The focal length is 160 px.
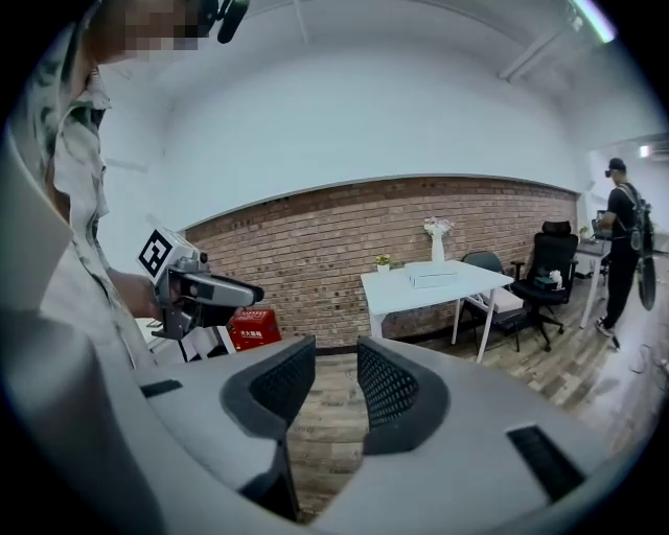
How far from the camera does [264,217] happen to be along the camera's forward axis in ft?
4.028

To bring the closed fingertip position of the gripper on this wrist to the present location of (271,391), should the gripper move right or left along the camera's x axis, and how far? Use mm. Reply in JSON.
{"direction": "left", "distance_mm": 25}

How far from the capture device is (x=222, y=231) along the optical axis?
127.6cm

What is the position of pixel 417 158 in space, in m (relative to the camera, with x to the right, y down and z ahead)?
(0.569, -0.742, 0.933)

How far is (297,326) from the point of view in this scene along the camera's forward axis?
4.553 ft

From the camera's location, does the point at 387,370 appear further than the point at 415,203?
No

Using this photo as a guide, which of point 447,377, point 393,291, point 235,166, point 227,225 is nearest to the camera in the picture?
point 447,377

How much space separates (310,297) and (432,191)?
4.361ft

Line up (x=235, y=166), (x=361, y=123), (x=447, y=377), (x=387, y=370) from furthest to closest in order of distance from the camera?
(x=235, y=166) > (x=361, y=123) > (x=387, y=370) > (x=447, y=377)

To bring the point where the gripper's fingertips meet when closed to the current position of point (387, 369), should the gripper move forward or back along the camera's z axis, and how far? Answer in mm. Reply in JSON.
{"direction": "back", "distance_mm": 30}

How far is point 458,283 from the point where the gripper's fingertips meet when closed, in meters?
0.904

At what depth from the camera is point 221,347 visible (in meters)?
1.547

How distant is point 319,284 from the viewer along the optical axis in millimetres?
1293

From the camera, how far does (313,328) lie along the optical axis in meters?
1.379

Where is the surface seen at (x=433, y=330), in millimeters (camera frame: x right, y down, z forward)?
(926, 656, 1324)

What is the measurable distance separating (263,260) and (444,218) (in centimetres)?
155.7

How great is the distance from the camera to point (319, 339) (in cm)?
139.9

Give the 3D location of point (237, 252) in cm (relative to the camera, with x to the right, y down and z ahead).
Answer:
(-90.2, -9.5, 129.8)

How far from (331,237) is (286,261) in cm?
42.4

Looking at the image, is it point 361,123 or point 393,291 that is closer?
point 393,291

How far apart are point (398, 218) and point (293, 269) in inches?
36.91

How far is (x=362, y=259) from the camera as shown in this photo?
4.043 feet

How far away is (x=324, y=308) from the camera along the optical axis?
133.2 cm

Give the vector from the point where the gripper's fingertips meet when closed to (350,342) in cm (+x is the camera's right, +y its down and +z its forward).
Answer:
(13.2, 69.1, 127.9)

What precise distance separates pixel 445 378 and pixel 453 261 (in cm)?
139.9

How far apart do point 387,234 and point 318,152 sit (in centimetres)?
79.0

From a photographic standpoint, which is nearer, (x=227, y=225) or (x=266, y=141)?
(x=266, y=141)
